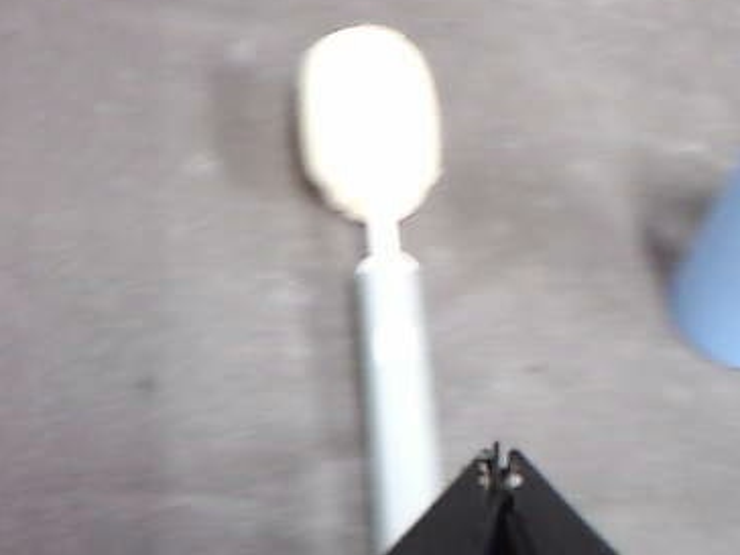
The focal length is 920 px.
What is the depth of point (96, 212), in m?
0.340
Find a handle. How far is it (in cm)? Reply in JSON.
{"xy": [399, 427], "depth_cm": 30.9}
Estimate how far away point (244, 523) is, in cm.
27.9
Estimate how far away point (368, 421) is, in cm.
31.9
